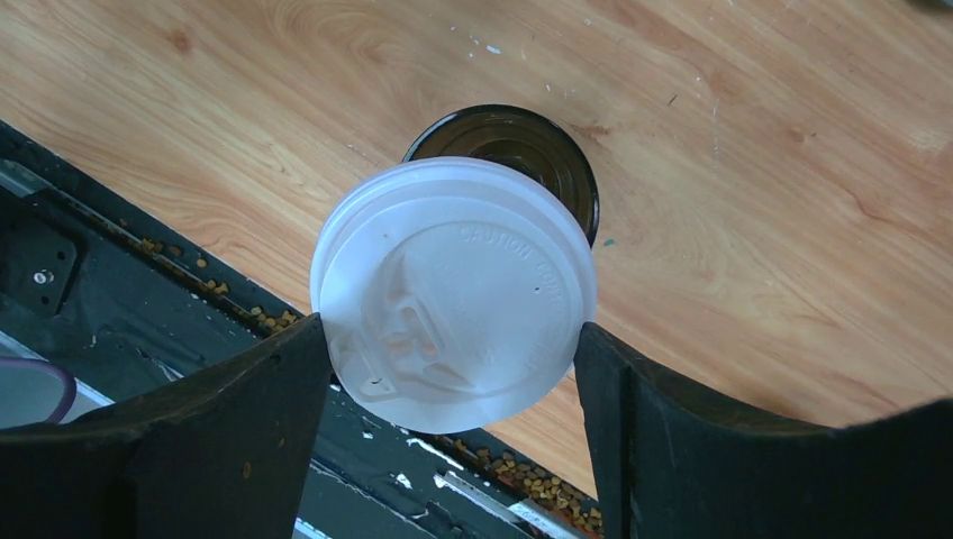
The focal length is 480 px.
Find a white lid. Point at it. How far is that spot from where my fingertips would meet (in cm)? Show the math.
Where the fingertips would meet: pixel (452, 325), depth ≈ 14.9 cm
White lid: pixel (454, 270), depth ≈ 13.4 cm
Ahead = object depth - fingertip depth = 13.4 - 14.9 = -1.5 cm
Right of the fingertips ≈ 0.1 cm
Down from the fingertips ≈ -1.7 cm
Distance = √(ahead² + right² + down²) = √((-1.5)² + 0.1² + (-1.7)²) = 2.3 cm
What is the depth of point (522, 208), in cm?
13.0
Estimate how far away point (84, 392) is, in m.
0.37
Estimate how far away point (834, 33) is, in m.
0.25
